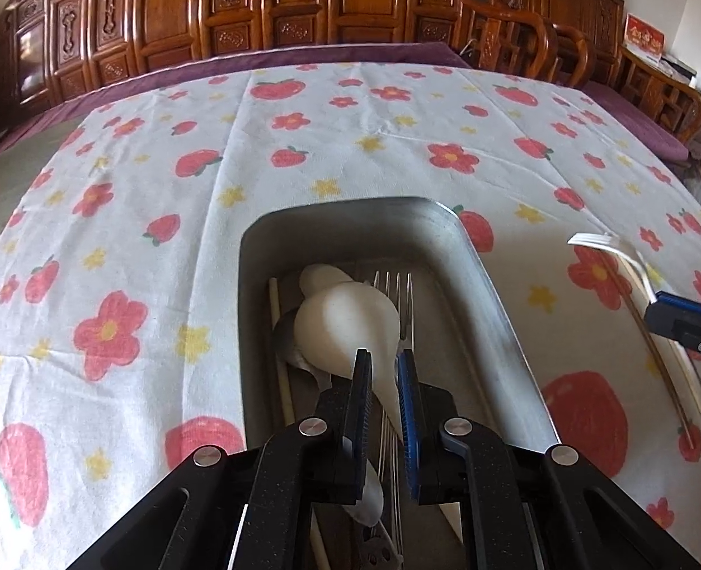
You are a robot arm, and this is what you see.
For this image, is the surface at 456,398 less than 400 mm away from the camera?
yes
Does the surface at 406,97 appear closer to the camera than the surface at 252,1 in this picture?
yes
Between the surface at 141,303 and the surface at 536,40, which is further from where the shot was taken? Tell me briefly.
The surface at 536,40 is farther.
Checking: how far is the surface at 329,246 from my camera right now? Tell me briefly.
Approximately 213 mm.
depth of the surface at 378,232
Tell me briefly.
211 mm.
